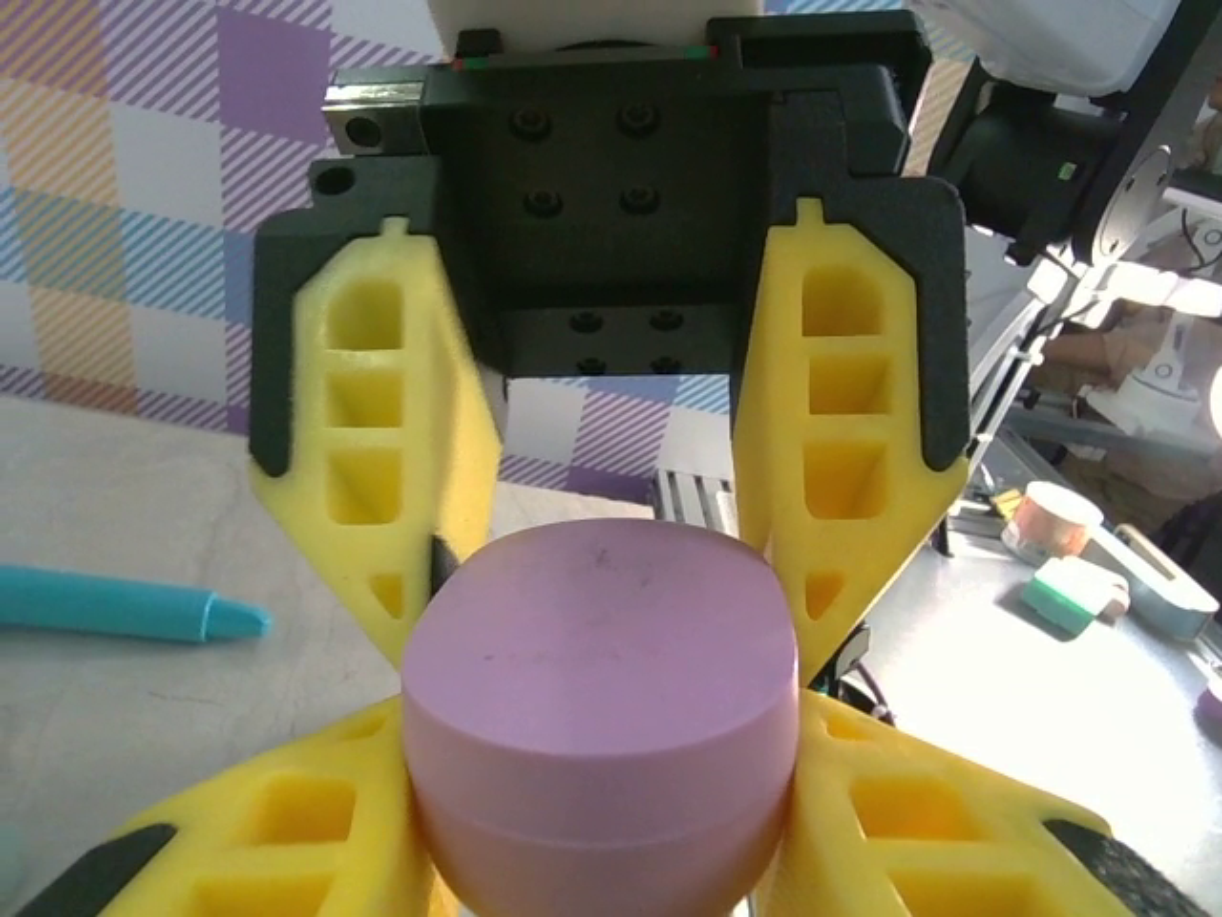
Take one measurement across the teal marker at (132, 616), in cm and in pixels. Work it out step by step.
True span ≈ 3.2 cm
Endpoints: (131, 635), (136, 582)
Span in pixels = sqrt((136 - 131)^2 + (635 - 582)^2) = 53 px
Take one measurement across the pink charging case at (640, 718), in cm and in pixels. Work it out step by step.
True span ≈ 3.5 cm
Endpoints: (403, 718), (797, 718)
Span in pixels = 797 - 403 = 394 px
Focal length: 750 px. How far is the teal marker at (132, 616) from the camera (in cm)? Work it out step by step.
Depth = focal length * true span / span in pixels = 750 * 3.2 / 53 = 45.3 cm
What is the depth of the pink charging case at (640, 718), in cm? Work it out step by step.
Depth = focal length * true span / span in pixels = 750 * 3.5 / 394 = 6.7 cm
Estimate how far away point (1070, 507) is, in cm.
77.3
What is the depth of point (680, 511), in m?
0.733
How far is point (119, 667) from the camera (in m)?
0.444
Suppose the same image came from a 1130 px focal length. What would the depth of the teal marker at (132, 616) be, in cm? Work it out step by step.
Depth = focal length * true span / span in pixels = 1130 * 3.2 / 53 = 68.2 cm
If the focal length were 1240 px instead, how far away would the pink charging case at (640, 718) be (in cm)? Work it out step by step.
Depth = focal length * true span / span in pixels = 1240 * 3.5 / 394 = 11.0 cm
